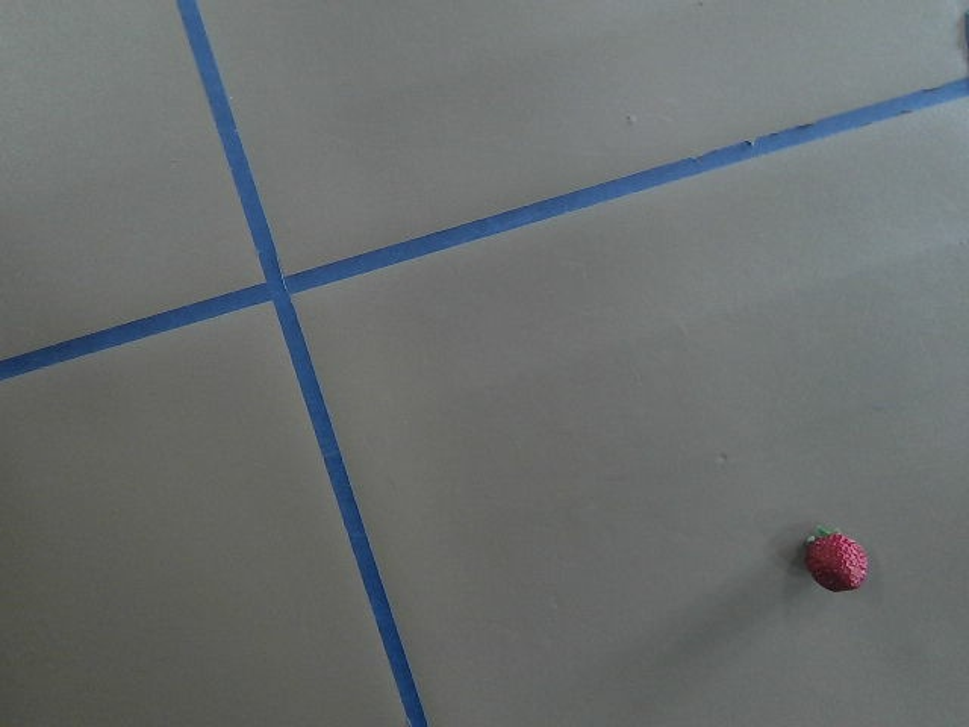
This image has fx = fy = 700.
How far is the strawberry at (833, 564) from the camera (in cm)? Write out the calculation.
Physical size ≈ 2.9 cm
Edge pixels: (823, 584), (847, 537)
Size in the image = √((847 - 823)² + (584 - 537)²) = 53 px
Depth = focal length · physical size / size in the image = 700 · 2.9 / 53 = 38.3 cm
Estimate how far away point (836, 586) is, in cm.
37.3
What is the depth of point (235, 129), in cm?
36.7
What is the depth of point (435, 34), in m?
0.369
